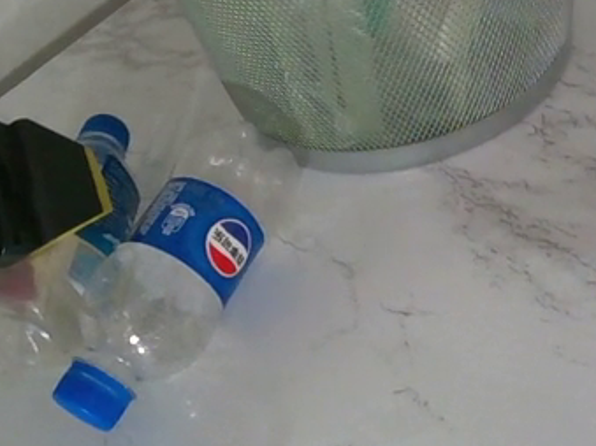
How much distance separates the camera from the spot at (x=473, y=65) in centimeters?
33.5 centimetres
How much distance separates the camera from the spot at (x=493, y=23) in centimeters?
32.4 centimetres
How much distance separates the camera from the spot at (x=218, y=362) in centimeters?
32.2 centimetres
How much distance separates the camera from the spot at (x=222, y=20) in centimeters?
34.2 centimetres
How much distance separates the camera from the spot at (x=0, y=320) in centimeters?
32.1 centimetres
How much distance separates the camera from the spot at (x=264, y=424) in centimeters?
29.1 centimetres
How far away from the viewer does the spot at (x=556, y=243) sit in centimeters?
30.9 centimetres
